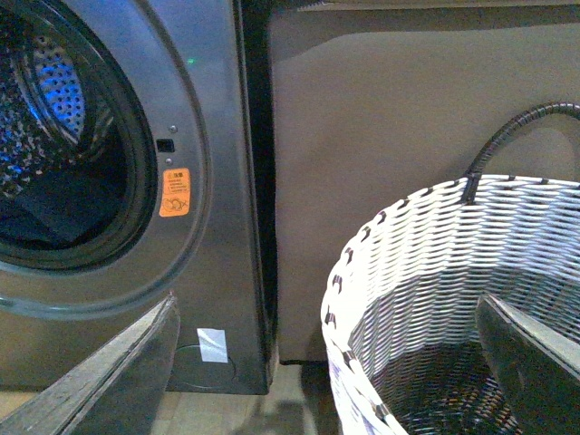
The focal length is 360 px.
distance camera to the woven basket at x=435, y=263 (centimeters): 41.2
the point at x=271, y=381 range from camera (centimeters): 61.7
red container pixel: Red container not found
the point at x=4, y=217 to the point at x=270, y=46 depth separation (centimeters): 15.2
